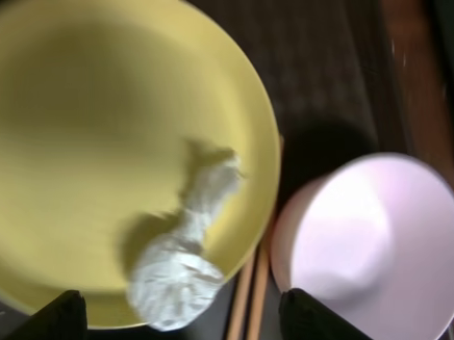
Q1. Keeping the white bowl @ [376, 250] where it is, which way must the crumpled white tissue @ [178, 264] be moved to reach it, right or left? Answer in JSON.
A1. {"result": "right"}

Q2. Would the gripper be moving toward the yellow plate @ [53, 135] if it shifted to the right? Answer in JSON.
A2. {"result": false}

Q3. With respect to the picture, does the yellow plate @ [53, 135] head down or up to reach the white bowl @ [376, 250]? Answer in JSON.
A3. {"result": "down"}

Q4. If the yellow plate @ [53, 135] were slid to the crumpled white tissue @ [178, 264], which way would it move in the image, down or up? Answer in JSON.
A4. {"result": "down"}

